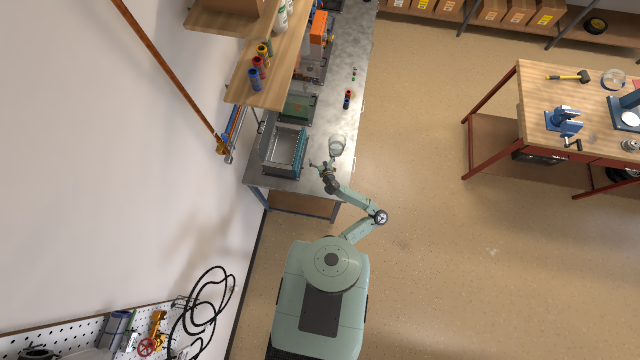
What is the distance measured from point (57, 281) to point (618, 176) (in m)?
3.963

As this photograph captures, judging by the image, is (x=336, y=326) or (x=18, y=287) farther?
(x=336, y=326)

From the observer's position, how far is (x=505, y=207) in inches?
102.02

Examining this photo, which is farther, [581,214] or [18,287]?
[581,214]

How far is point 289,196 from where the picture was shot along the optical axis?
93.84 inches

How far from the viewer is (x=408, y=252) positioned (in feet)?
7.943

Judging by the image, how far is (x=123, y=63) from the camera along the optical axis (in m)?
0.663

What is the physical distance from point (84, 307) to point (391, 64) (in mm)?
3483

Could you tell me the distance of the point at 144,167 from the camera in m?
0.802

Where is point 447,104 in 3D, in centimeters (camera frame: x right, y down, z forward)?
(153.1, -90.7, 301.5)

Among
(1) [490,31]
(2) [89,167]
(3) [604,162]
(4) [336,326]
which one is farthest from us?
(1) [490,31]

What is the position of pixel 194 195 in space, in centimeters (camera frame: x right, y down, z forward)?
(-56.5, 7.0, 113.1)

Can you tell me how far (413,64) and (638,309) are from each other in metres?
3.291

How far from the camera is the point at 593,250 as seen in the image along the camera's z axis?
2458 mm

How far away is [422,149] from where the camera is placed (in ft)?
9.196

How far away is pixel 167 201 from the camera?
37.34 inches

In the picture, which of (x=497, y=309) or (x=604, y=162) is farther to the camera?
(x=497, y=309)

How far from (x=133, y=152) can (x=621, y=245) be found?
4.002 m

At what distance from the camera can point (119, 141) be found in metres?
0.694

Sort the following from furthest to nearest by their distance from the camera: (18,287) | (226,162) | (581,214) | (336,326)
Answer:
(581,214)
(226,162)
(336,326)
(18,287)

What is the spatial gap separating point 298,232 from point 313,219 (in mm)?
195

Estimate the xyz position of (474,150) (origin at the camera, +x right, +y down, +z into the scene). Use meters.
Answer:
(1.591, -0.304, 2.585)

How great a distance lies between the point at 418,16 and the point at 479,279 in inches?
134.83
